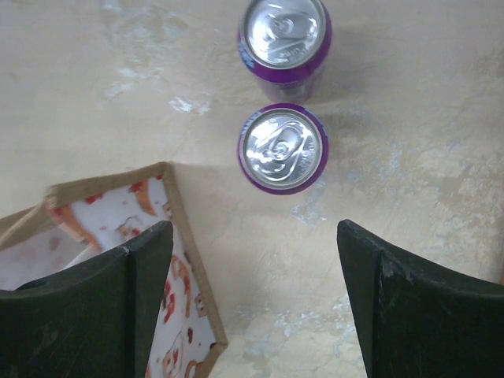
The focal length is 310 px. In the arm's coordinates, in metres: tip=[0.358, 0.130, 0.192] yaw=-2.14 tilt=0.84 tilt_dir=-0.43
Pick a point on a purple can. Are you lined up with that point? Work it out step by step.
Purple can: pixel (284, 35)
Going straight down, the gripper lands at: (283, 197)
Error right in the image ≈ 0.011 m
Error up in the image ≈ 0.115 m
Image right, in the arm's axes = (cos(yaw), sin(yaw)) = (cos(-2.14), sin(-2.14)) = (-0.539, -0.842)
Image up, in the arm's axes = (-sin(yaw), cos(yaw)) = (0.842, -0.539)
Move = error right × image right + error up × image up = 0.011 × (-0.539, -0.842) + 0.115 × (0.842, -0.539) = (0.091, -0.071) m
Target = tip + move = (0.358, 0.130) + (0.091, -0.071) = (0.449, 0.059) m
Length of the move = √(0.091² + (-0.071)²) = 0.115 m
Lined up (within 0.02 m)? 0.115 ≥ 0.02, so no
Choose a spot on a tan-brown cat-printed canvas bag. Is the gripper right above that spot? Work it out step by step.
Tan-brown cat-printed canvas bag: pixel (105, 210)
Going straight down, the gripper lands at: (283, 197)
Error right in the image ≈ -0.123 m
Error up in the image ≈ -0.002 m
Image right, in the arm's axes = (cos(yaw), sin(yaw)) = (cos(-2.14), sin(-2.14)) = (-0.539, -0.842)
Image up, in the arm's axes = (-sin(yaw), cos(yaw)) = (0.842, -0.539)
Move = error right × image right + error up × image up = -0.123 × (-0.539, -0.842) + (-0.002) × (0.842, -0.539) = (0.065, 0.105) m
Target = tip + move = (0.358, 0.130) + (0.065, 0.105) = (0.423, 0.235) m
Length of the move = √(0.065² + 0.105²) = 0.123 m
Lined up (within 0.02 m)? 0.123 ≥ 0.02, so no
